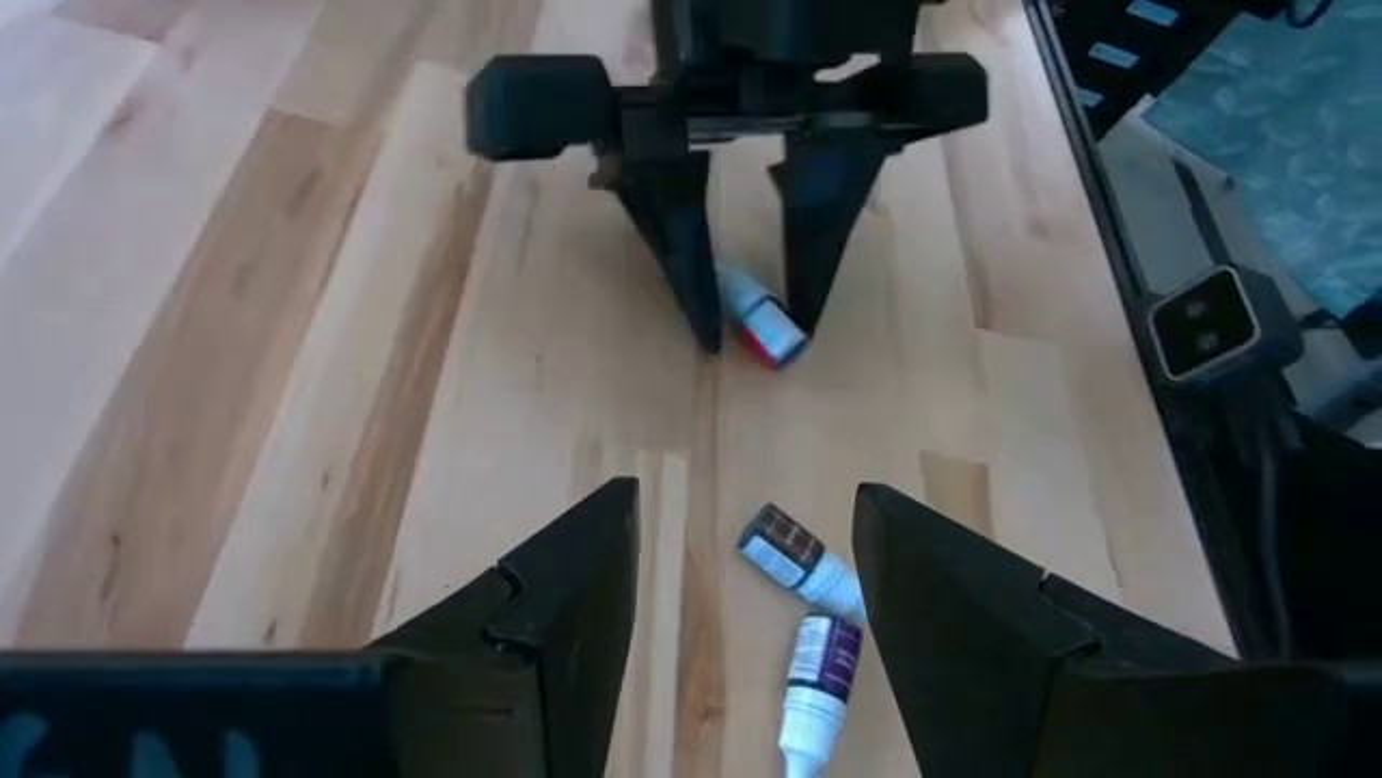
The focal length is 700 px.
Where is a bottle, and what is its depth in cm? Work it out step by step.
Location: (828, 636)
Opposite edges: (786, 691), (845, 704)
Span in pixels = sqrt((845 - 786)**2 + (704 - 691)**2) = 60 px
Actual span ~ 1.8 cm
Depth = focal length * actual span / span in pixels = 700 * 1.8 / 60 = 21.0 cm
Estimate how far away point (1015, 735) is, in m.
0.063
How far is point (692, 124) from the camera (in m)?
0.248
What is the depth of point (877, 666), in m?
0.233
